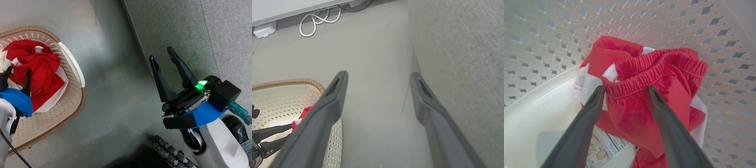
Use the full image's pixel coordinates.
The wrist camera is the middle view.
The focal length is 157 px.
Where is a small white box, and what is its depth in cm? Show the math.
Position in the image: (263, 31)
Endpoints: (253, 33), (276, 27)
Size in pixels = sqrt((276 - 253)**2 + (33 - 27)**2) = 24 px
Real size ~ 10.3 cm
Depth = focal length * real size / size in pixels = 157 * 10.3 / 24 = 67.4 cm
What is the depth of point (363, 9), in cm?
69.7
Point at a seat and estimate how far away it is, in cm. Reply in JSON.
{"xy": [497, 34], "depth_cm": 10.6}
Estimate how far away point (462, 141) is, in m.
0.06
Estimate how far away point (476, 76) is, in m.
0.12
